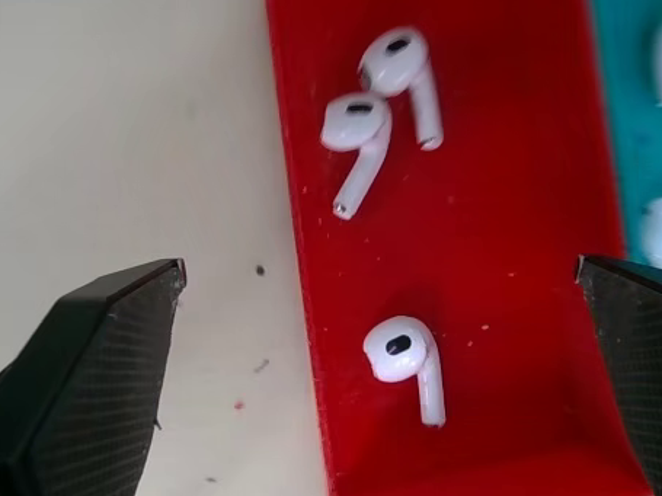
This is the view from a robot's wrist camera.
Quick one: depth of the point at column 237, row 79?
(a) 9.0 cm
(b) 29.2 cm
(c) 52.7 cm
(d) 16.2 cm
d
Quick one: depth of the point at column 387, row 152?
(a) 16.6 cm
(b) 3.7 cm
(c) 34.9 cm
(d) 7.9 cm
a
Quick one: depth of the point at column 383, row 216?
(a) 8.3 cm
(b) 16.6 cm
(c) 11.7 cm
b
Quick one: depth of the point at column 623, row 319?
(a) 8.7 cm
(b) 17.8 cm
a
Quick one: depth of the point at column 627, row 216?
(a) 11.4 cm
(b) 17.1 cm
b
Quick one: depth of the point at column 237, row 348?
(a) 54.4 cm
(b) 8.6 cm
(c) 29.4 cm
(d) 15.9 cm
d
